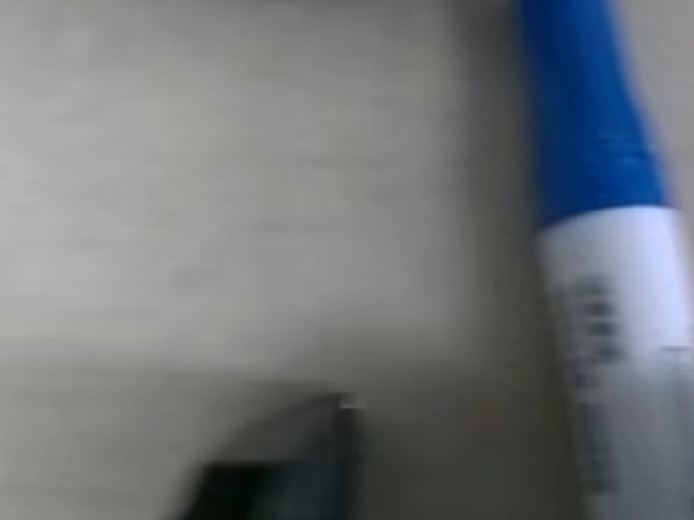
- far object the marker @ (638, 440) vs the spot at (328, 22): the spot at (328, 22)
- sensor-to-spot at (617, 240) distance: 96 millimetres
- the marker @ (638, 440)–the spot at (308, 204) distance: 43 millimetres
- d(the spot at (328, 22), the spot at (396, 105)): 13 millimetres
- the spot at (570, 339) distance from the spot at (406, 435): 19 millimetres
- the spot at (271, 29)/the spot at (570, 339) closer to camera: the spot at (570, 339)
- d(the spot at (271, 29), the spot at (617, 240)): 47 millimetres
- depth of the spot at (308, 204): 112 millimetres
